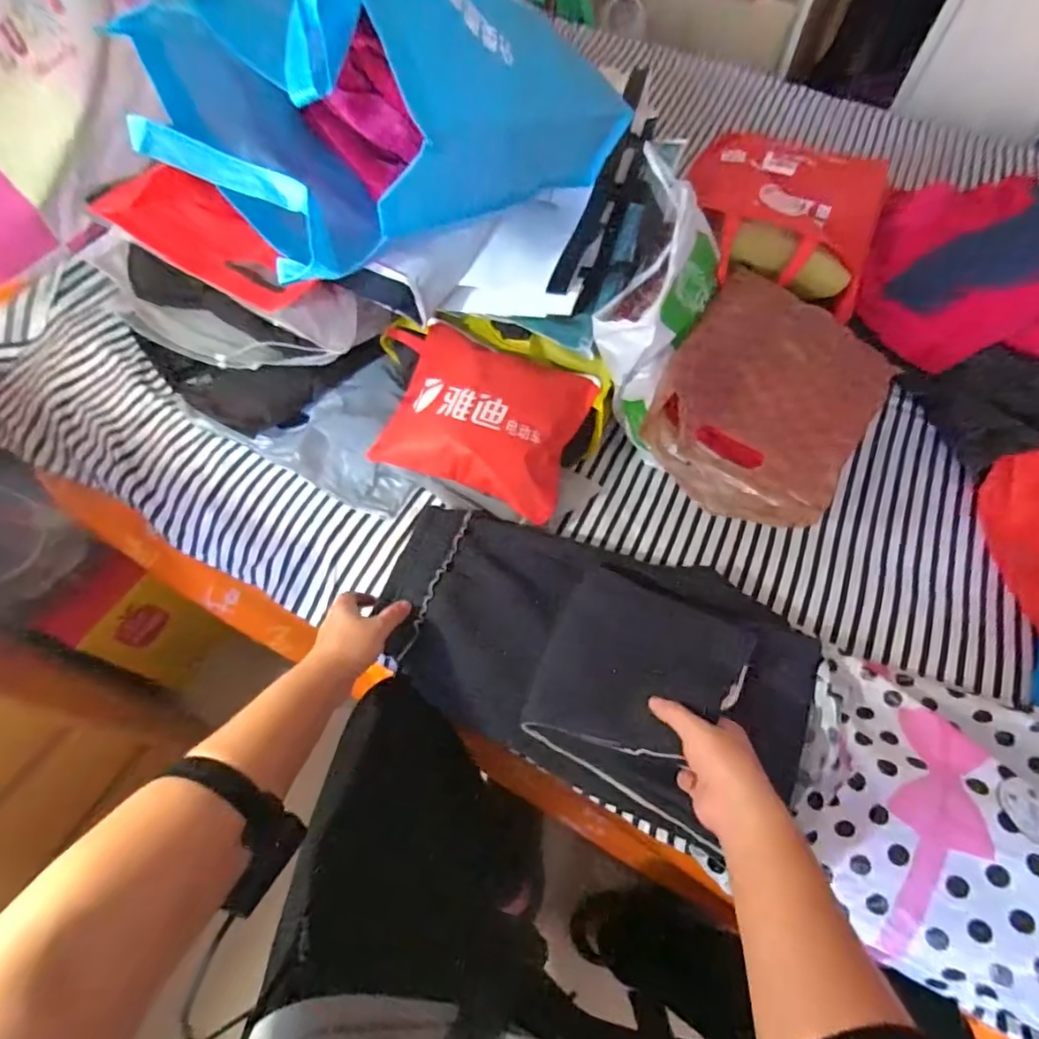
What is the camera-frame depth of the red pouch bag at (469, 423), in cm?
67.7
